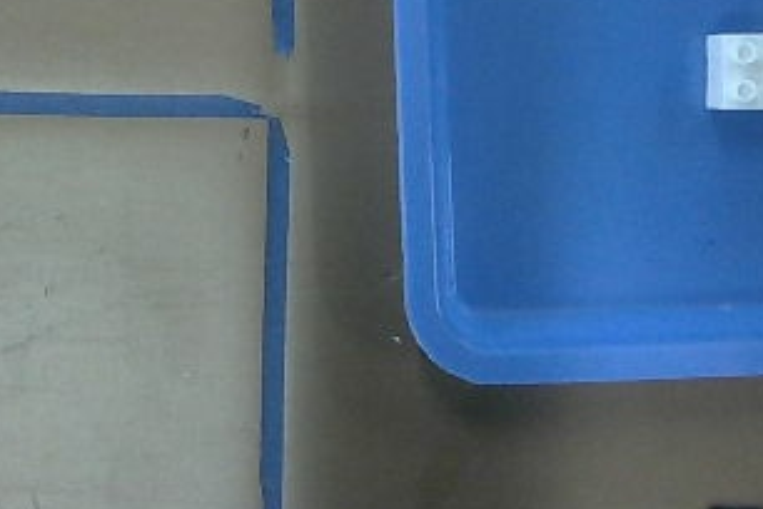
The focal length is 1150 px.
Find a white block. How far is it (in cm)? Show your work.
Position in the image: (749, 63)
Edges: (751, 33), (751, 108)
Span in pixels = 108 - 33 = 75 px
True span ≈ 3.1 cm
Distance = focal length · true span / span in pixels = 1150 · 3.1 / 75 = 47.5 cm
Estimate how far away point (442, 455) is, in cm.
51.2
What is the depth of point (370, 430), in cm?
51.3
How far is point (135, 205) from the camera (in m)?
0.512
